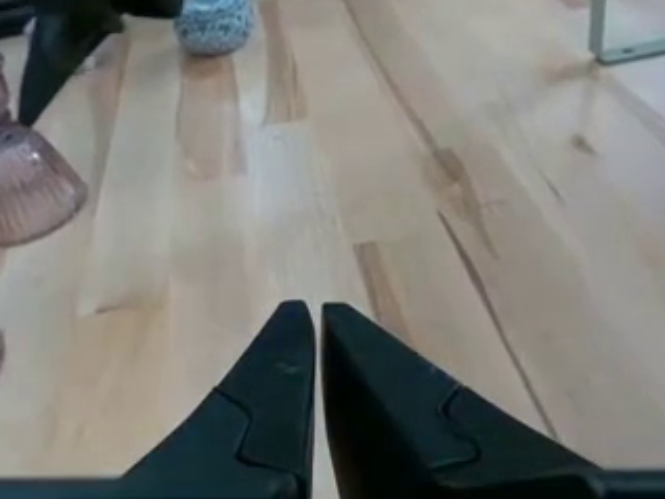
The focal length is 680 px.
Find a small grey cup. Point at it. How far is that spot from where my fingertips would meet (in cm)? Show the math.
Where the fingertips would meet: at (328, 339), depth ≈ 10.9 cm
Small grey cup: at (212, 26), depth ≈ 50.8 cm
Forward = object depth - fingertip depth = 50.8 - 10.9 = 39.9 cm
Right of the fingertips ≈ -4.7 cm
Down from the fingertips ≈ -16.5 cm
Total distance = √(forward² + right² + down²) = √(39.9² + (-4.7)² + (-16.5)²) = 43.4 cm
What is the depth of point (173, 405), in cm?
26.1
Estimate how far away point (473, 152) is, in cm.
35.9
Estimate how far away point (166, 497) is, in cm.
3.4
